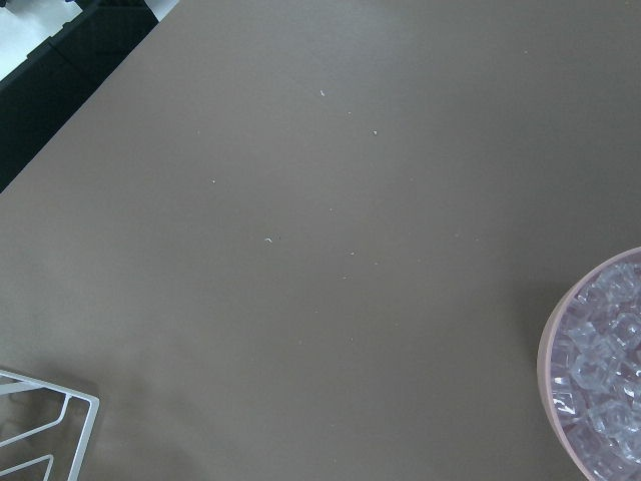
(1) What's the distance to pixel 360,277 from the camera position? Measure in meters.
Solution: Approximately 0.451 m.
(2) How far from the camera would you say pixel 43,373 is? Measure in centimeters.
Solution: Roughly 46.1 cm.
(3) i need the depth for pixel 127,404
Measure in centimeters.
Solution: The camera is 44.8 cm from pixel 127,404.
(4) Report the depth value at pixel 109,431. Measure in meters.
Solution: Depth: 0.444 m.
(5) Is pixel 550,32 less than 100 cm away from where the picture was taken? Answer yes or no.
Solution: Yes
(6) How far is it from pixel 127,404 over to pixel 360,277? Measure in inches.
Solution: roughly 10.0 in
